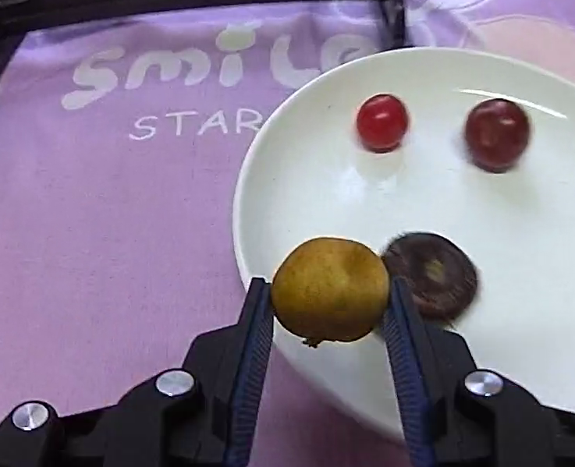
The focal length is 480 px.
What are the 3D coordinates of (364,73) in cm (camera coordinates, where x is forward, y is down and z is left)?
(28.5, -10.0, -4.8)

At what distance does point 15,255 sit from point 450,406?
25.5 centimetres

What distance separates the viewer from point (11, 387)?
208 mm

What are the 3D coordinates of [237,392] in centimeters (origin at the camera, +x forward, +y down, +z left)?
(8.5, 3.0, 0.9)

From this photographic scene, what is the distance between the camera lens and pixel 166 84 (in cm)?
31.7

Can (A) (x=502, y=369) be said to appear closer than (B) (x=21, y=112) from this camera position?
Yes

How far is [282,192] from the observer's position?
25.1 centimetres

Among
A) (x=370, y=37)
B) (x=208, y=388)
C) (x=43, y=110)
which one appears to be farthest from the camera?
(x=370, y=37)

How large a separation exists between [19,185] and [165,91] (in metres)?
0.120

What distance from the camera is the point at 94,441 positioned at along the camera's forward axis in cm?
7.7

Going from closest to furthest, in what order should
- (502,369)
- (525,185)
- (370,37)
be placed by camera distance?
(502,369) → (525,185) → (370,37)

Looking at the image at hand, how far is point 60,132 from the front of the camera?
30.1 centimetres

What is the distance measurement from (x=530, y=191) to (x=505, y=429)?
225mm

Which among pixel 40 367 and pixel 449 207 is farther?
pixel 449 207

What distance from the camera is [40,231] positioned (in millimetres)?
258

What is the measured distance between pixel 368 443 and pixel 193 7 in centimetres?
32.5

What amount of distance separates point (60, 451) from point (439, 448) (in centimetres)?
6.4

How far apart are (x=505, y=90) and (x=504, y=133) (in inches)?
2.47

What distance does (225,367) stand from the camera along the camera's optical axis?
0.297ft

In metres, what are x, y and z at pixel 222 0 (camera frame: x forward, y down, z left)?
(0.338, -0.178, 0.053)

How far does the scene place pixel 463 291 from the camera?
0.584ft

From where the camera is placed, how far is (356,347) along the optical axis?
20.9 centimetres
